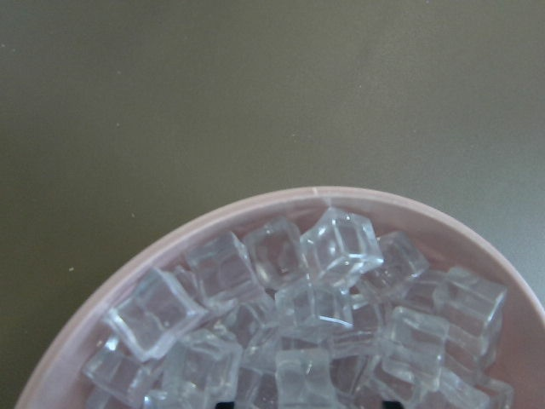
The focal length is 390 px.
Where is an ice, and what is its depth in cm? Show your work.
Location: (159, 311)
Edges: (132, 293), (176, 338)
Span in the image = √((176 - 132)² + (338 - 293)²) = 63 px
Real span ≈ 2.2 cm
Depth = focal length · real span / span in the image = 390 · 2.2 / 63 = 13.6 cm
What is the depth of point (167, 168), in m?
0.21
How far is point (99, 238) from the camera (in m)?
0.20
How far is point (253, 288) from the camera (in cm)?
15.4
